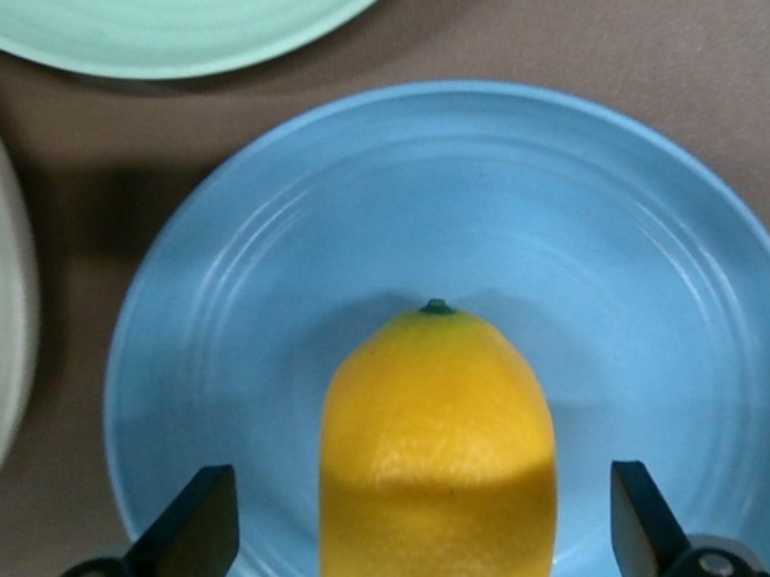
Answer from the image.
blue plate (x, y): column 708, row 323
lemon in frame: Yes.
